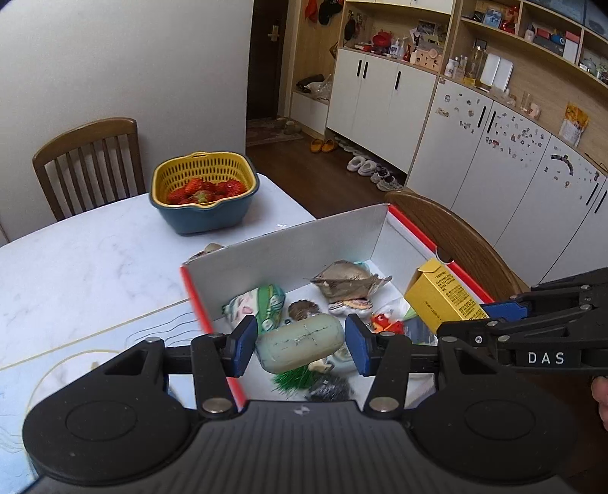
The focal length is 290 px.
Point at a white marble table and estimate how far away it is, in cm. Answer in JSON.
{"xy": [76, 258], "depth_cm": 37.2}
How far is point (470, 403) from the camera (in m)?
0.05
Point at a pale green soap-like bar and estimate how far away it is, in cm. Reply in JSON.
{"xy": [300, 342], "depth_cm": 14.5}
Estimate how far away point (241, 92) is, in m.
1.13
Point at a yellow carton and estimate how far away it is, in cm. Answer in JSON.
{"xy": [442, 300], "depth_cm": 17.9}
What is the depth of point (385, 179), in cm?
209.4
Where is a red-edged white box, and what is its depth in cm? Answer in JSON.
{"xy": [285, 250], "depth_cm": 33.0}
